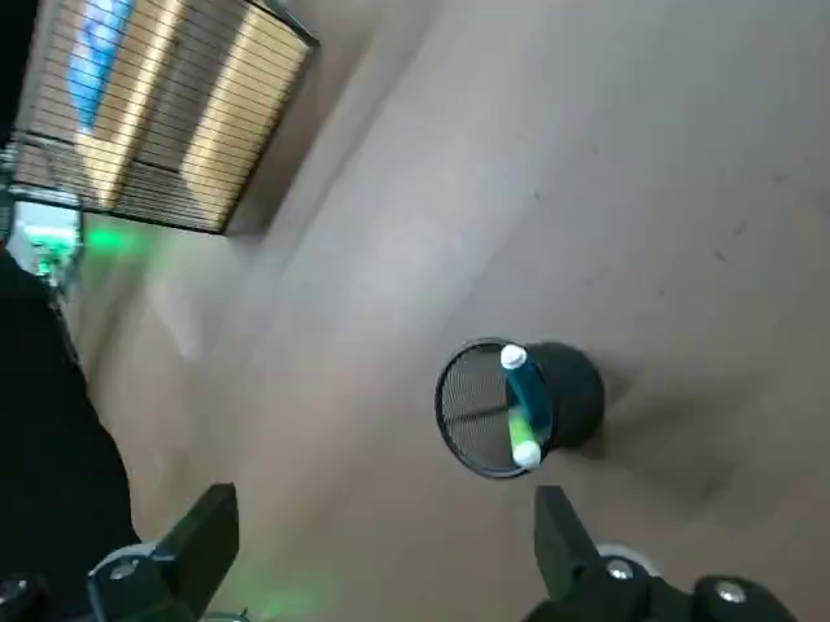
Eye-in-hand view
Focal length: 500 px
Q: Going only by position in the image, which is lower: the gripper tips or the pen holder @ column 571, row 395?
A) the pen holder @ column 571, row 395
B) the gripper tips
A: B) the gripper tips
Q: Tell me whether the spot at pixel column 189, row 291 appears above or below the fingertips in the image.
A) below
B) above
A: B) above
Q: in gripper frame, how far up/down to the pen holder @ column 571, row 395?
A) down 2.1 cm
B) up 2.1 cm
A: A) down 2.1 cm
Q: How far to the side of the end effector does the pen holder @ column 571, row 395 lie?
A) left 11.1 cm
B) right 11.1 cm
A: B) right 11.1 cm
